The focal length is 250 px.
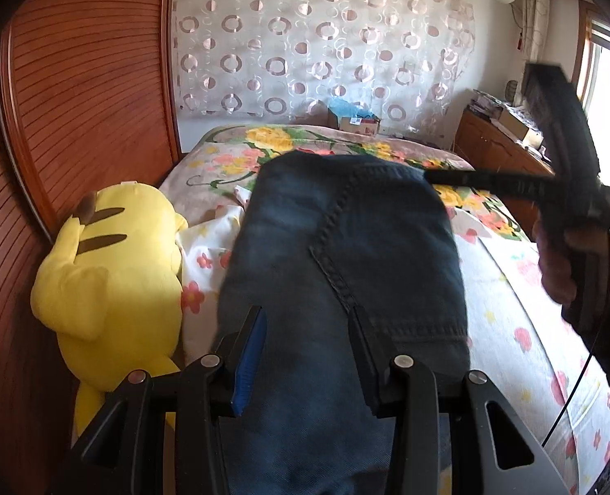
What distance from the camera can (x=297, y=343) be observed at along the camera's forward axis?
0.136 m

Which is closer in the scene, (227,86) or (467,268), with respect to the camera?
(467,268)

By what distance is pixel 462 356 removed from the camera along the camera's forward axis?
13.6 centimetres

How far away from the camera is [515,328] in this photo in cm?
20.5

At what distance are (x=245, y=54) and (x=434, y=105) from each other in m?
1.486

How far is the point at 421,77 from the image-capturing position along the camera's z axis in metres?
1.467

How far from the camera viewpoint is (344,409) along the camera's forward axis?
0.111 metres

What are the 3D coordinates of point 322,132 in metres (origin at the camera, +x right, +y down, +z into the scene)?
(0.085, -0.574, 1.173)

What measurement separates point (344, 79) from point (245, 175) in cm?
133.9

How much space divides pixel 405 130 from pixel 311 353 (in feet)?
6.888

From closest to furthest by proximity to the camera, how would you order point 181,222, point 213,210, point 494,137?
point 181,222 → point 213,210 → point 494,137

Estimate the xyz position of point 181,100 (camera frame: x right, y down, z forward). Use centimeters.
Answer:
(-94.9, -113.2, 153.9)

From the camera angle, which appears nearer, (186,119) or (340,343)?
(340,343)

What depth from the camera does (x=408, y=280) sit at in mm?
166

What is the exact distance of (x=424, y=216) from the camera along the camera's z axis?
0.183 metres

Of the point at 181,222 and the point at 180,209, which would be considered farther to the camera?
the point at 180,209

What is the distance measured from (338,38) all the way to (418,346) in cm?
191.8

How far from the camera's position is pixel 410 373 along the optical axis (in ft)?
0.213

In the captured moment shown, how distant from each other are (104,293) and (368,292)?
0.294 m

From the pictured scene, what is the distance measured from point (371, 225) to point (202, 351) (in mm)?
321

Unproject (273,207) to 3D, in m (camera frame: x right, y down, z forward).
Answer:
(-0.023, -0.030, 0.188)

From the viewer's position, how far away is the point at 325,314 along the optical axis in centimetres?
14.8

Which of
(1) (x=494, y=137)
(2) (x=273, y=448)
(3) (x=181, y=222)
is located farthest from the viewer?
(1) (x=494, y=137)
